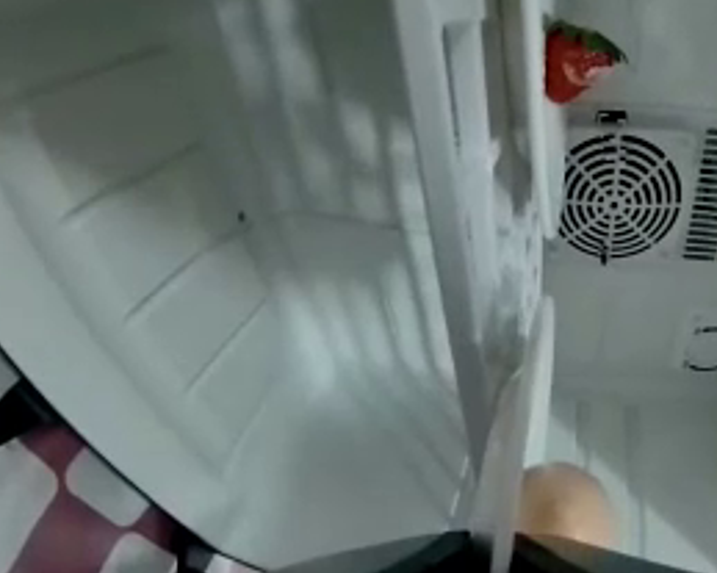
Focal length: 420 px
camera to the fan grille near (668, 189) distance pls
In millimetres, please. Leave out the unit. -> 193
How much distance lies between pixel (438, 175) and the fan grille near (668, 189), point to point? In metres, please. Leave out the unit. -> 0.193
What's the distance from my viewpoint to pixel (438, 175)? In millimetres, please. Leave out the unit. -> 85
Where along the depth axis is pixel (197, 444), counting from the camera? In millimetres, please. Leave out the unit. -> 281
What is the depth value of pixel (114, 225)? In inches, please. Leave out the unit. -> 9.1
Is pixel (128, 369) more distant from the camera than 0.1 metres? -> yep
